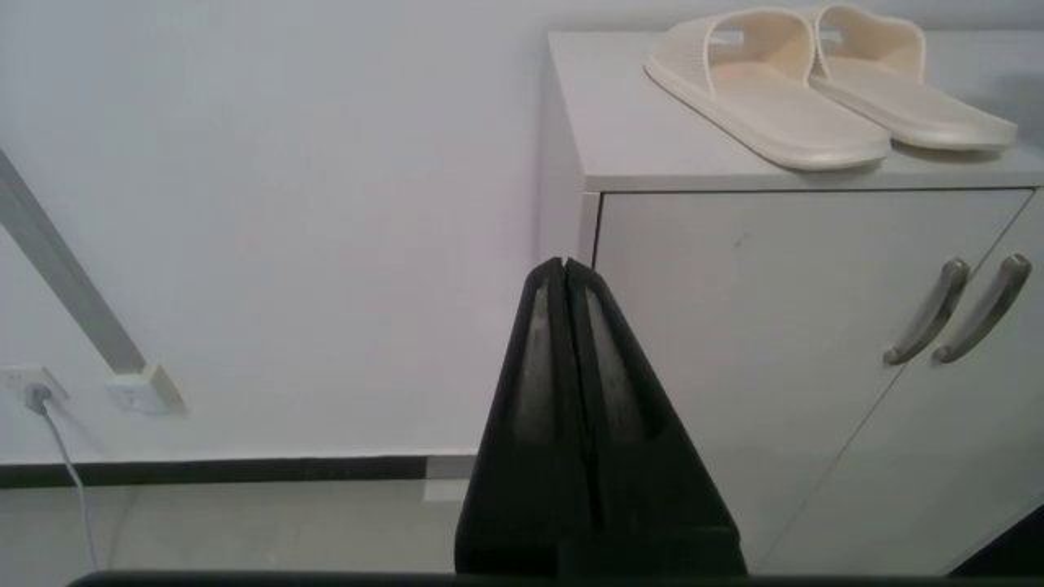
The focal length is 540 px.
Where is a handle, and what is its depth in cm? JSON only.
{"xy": [1017, 266], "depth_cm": 29.7}
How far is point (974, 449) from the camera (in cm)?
43.9
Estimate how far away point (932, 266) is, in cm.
29.9
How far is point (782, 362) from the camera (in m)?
0.345
